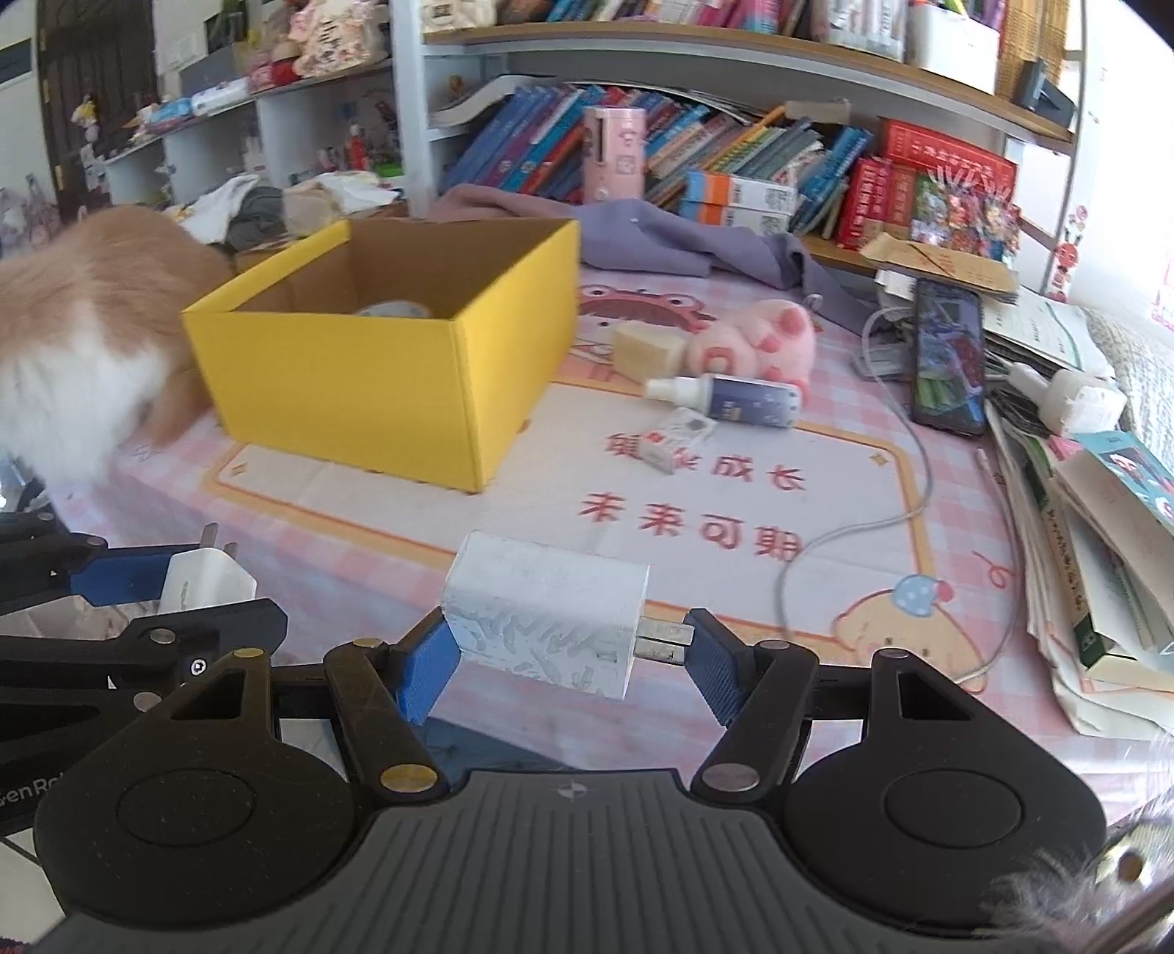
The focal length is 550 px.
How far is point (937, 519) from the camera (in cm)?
31.9
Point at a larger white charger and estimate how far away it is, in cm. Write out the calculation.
Position in the image: (547, 624)
Edge pixels: (442, 592), (637, 634)
Apparent span = √((637 - 442)² + (634 - 592)²) = 199 px
Real span ≈ 4.6 cm
Distance = focal length · real span / apparent span = 550 · 4.6 / 199 = 12.7 cm
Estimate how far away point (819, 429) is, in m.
0.39
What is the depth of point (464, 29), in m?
0.56
